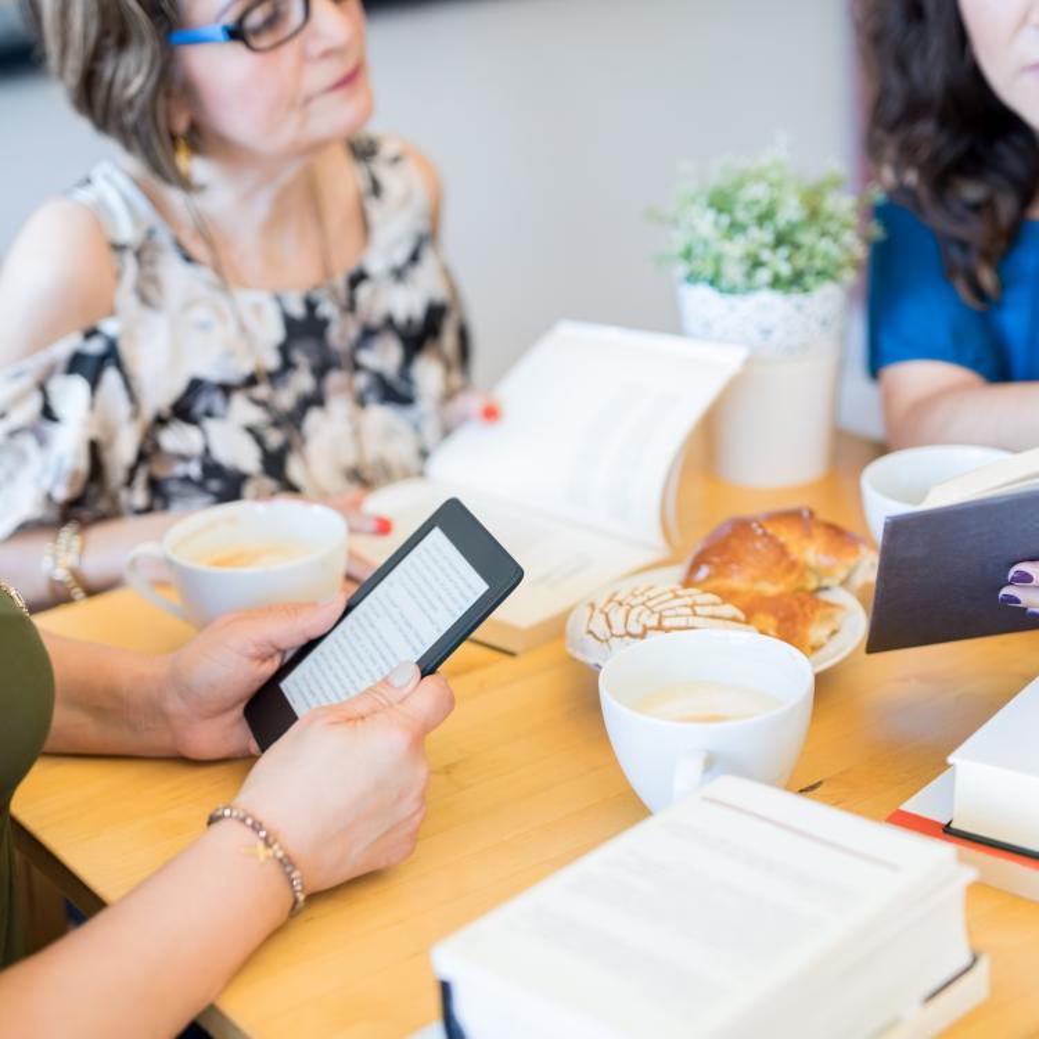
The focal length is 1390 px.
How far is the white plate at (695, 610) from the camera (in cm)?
100.7
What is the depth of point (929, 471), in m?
1.087
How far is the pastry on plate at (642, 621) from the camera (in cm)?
96.1
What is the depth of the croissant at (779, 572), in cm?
102.7
